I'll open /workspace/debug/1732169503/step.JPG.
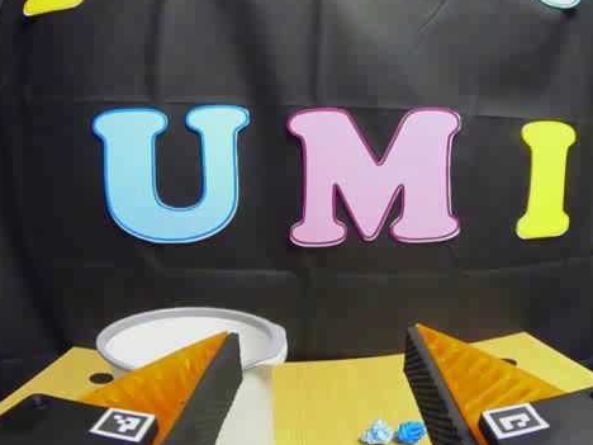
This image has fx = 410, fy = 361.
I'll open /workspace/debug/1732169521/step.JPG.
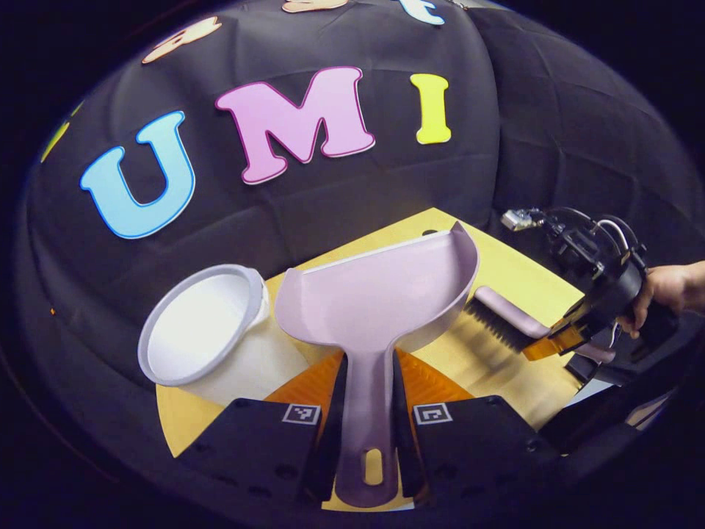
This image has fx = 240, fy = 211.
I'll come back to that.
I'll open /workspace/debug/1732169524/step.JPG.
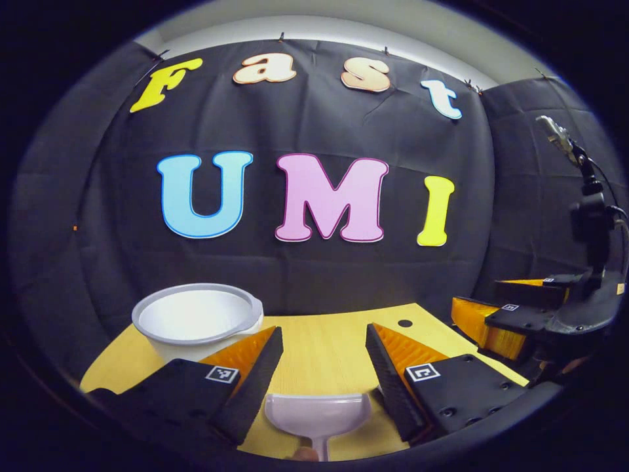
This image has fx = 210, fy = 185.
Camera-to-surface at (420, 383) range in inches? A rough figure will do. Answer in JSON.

{"estimate_in": 2}

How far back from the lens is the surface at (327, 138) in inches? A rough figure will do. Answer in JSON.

{"estimate_in": 14}

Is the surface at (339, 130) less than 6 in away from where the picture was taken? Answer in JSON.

{"estimate": false}

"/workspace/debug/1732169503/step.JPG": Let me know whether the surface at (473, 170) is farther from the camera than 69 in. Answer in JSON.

{"estimate": false}

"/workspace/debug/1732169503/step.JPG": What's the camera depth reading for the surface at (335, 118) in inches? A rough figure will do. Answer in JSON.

{"estimate_in": 27}

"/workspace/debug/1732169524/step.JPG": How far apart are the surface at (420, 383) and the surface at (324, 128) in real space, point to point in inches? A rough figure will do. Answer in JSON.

{"estimate_in": 17}

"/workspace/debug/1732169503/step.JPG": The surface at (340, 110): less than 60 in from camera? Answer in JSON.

{"estimate": true}

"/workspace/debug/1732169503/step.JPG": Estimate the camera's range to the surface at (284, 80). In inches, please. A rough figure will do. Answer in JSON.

{"estimate_in": 27}

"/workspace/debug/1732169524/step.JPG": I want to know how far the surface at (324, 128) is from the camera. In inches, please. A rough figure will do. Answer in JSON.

{"estimate_in": 14}

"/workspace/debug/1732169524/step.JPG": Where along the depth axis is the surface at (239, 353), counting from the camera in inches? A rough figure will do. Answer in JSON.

{"estimate_in": 4}

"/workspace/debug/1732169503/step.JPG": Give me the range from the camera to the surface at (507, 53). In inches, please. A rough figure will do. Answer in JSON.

{"estimate_in": 26}

